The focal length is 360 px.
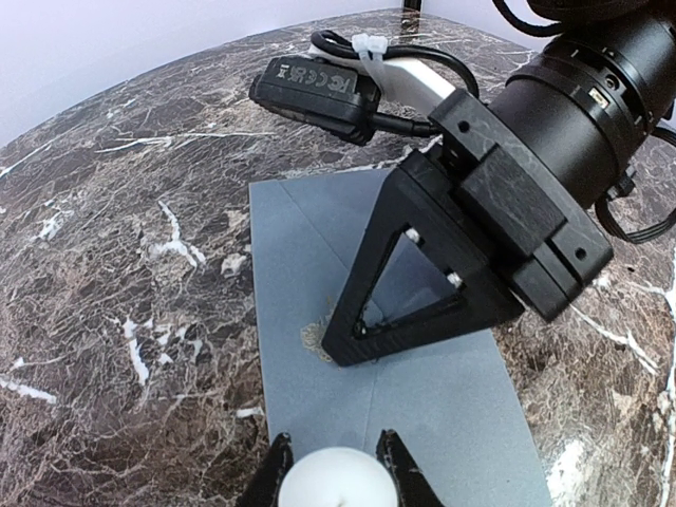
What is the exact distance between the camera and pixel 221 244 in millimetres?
203

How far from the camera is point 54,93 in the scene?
0.349 metres

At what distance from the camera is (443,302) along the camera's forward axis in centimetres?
13.0

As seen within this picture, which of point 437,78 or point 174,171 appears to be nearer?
point 437,78

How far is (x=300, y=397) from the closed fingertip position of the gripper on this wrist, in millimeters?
55

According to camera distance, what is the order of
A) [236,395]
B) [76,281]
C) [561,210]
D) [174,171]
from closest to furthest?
[561,210]
[236,395]
[76,281]
[174,171]

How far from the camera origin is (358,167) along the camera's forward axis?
0.247m

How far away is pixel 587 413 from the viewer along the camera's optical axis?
0.435 feet

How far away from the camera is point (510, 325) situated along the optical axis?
0.167 meters

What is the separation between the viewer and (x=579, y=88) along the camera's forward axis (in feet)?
0.299

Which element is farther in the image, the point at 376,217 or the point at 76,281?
the point at 76,281

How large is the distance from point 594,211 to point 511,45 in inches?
17.12

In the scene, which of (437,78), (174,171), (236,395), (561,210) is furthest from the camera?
(174,171)

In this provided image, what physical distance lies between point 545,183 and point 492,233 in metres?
0.026

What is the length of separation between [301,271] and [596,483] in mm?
183

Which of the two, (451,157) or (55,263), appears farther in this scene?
(55,263)

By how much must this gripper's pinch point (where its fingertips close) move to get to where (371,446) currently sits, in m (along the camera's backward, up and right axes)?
(-0.039, -0.023, 0.015)

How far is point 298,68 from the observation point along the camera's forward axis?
0.432 ft

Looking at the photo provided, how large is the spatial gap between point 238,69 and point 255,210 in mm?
256

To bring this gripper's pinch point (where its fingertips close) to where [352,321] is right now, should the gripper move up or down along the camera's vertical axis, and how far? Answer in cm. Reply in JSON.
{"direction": "up", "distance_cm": 2.8}

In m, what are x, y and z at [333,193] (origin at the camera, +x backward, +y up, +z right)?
(-0.228, 0.039, 0.003)

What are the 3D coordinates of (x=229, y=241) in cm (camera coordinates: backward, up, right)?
(-20.4, 0.8, -5.7)

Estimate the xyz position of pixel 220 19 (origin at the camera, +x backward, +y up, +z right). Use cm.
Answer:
(-45.2, 35.5, -16.4)

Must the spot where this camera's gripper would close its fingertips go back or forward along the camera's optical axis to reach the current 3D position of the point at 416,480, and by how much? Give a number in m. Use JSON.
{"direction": "back", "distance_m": 0.026}

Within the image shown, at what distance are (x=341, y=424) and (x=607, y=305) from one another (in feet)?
0.555

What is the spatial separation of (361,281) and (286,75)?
8.7 centimetres

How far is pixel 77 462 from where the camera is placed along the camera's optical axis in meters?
0.119
